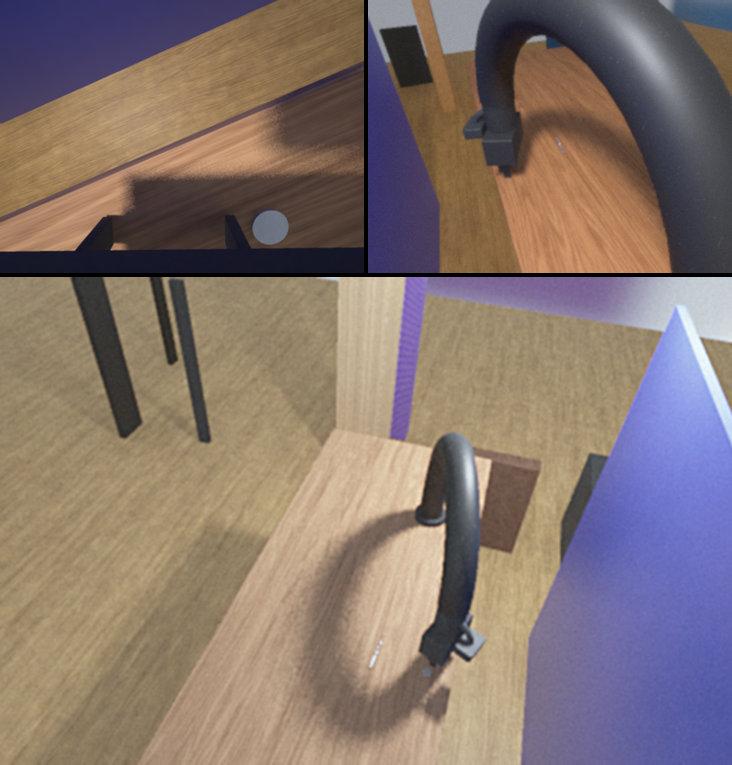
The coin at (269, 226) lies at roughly 97 mm from the camera.
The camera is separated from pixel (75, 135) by 950 mm.
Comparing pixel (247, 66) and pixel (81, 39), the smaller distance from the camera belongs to pixel (81, 39).
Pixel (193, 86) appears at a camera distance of 931 mm.
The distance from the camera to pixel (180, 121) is 947 mm.
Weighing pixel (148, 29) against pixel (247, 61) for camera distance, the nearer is pixel (148, 29).
